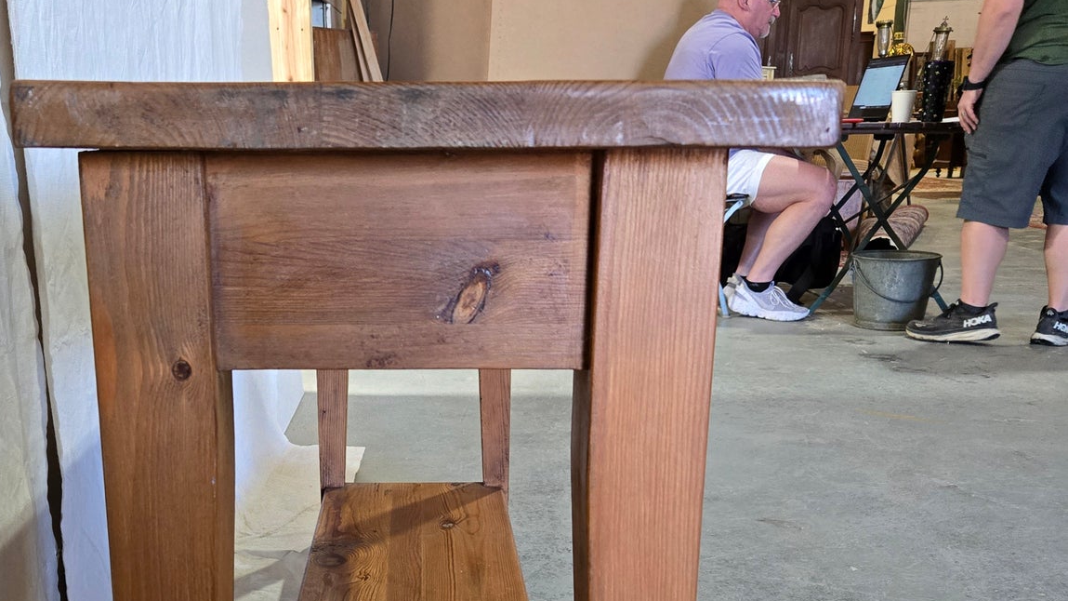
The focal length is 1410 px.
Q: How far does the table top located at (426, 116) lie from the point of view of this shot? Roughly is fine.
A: roughly 73 centimeters
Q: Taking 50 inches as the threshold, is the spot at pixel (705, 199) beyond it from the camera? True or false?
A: false
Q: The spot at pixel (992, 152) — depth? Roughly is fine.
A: roughly 365 centimeters
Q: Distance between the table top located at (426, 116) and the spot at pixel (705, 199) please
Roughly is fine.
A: roughly 16 centimeters
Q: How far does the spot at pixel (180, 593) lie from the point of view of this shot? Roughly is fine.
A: roughly 84 centimeters
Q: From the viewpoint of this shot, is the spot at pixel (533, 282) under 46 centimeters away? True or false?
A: false
